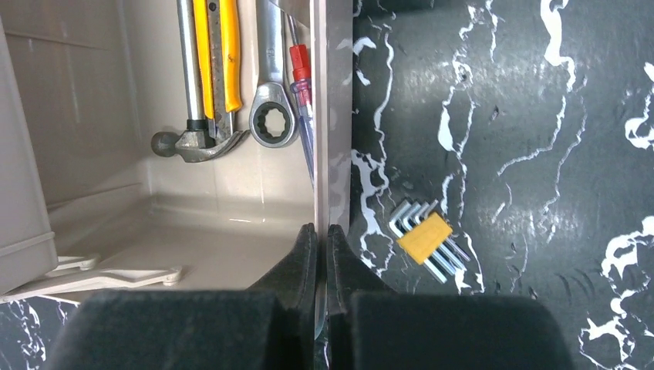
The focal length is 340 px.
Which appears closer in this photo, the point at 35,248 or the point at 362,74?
the point at 35,248

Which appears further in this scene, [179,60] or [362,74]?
[179,60]

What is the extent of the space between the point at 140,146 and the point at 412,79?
216 millimetres

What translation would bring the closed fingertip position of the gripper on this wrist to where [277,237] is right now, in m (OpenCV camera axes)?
(-0.030, 0.020, 0.103)

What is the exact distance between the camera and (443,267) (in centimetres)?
22.9

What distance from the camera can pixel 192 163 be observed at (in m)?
0.266

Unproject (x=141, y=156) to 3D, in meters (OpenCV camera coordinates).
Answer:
(-0.151, -0.026, 0.270)

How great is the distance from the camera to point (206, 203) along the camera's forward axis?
0.891 feet

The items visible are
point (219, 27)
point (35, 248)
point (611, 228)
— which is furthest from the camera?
point (219, 27)

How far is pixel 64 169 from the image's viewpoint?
215 millimetres

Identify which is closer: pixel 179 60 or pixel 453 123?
pixel 453 123

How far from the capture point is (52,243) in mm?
181

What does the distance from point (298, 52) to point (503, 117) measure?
13.4 cm

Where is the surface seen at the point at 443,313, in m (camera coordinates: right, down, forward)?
(0.011, 0.012, 0.032)

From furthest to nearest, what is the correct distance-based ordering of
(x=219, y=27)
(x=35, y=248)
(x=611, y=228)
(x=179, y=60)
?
(x=179, y=60) > (x=219, y=27) > (x=611, y=228) > (x=35, y=248)

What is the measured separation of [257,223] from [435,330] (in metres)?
0.239

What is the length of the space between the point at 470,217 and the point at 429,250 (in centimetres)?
3.5

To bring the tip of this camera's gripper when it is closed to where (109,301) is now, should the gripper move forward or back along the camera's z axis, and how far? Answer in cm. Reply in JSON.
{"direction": "back", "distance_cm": 11.7}

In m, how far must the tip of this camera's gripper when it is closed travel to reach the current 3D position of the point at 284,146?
0.103

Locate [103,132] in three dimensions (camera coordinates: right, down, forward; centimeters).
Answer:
(-16.1, -4.1, 23.9)

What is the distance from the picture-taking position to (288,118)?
0.229 m

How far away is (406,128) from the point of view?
220 mm

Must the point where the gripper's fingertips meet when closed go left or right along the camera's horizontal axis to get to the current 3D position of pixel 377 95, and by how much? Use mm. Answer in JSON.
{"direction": "right", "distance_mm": 41}

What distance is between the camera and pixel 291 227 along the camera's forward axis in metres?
0.253

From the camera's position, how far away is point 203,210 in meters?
0.272

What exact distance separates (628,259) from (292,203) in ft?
0.705

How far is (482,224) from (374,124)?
9.7 cm
